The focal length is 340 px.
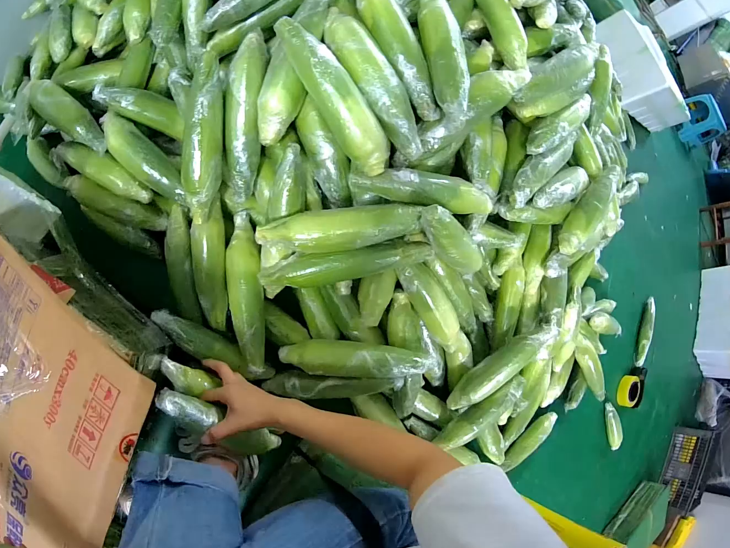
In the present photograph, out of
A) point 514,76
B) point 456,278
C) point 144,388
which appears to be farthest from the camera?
point 456,278

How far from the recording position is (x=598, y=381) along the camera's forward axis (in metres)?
0.757

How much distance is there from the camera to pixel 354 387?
552 millimetres

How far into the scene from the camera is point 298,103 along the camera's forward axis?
41.8cm

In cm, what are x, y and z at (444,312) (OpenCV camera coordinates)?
(13.1, 6.3, 55.0)

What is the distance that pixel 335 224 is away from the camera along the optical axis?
1.404 ft

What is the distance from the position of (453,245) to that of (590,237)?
332 millimetres

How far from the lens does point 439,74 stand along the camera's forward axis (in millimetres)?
371

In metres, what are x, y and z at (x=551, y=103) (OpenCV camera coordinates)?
(0.313, -0.294, 0.462)

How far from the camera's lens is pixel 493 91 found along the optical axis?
1.300 ft

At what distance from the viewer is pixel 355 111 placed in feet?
1.227

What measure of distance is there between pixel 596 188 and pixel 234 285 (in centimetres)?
68.0

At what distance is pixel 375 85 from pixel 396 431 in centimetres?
40.0

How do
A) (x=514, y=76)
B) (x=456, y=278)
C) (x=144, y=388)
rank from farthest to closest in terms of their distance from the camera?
(x=456, y=278) > (x=514, y=76) > (x=144, y=388)

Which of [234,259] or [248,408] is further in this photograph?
[234,259]

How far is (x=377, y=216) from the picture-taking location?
0.435 metres

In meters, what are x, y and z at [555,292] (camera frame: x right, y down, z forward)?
(0.392, 0.035, 0.621)

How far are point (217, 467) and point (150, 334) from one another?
22.4cm

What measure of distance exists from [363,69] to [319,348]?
40.6cm

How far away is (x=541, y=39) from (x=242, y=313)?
0.704 m

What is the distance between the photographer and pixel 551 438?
2.739 ft

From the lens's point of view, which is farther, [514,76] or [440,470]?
[514,76]

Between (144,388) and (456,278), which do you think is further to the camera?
(456,278)
